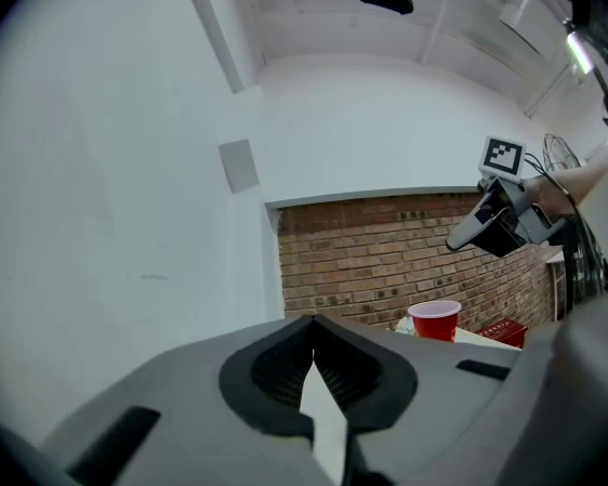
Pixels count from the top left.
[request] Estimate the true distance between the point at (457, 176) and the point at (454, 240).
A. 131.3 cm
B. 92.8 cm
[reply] B
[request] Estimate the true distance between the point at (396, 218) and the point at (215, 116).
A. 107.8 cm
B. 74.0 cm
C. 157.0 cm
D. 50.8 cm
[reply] A
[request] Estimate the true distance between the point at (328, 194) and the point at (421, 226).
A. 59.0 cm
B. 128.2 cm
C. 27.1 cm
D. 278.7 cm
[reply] A
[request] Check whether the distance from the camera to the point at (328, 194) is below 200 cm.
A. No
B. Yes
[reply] B
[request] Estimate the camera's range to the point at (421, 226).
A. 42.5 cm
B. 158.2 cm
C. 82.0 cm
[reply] C
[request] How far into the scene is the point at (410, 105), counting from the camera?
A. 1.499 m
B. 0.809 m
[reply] B
